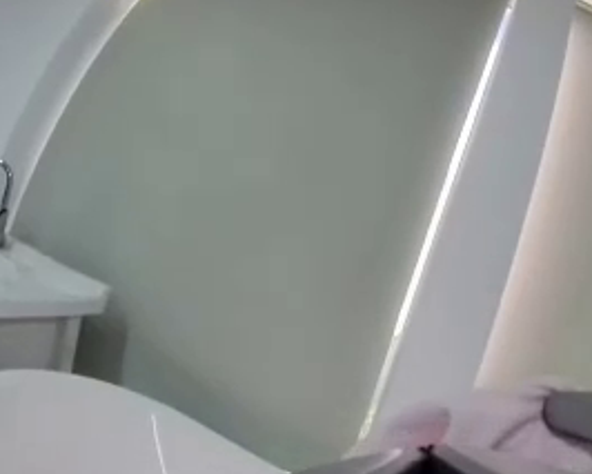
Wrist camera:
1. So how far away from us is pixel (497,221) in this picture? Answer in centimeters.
75.1cm.
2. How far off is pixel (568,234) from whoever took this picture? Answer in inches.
32.0in.
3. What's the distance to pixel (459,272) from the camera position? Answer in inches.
29.4in.
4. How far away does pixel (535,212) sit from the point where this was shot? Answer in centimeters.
85.4cm.
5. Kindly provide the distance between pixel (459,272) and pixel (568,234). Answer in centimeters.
45.8cm.
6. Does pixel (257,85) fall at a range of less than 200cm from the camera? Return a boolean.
True
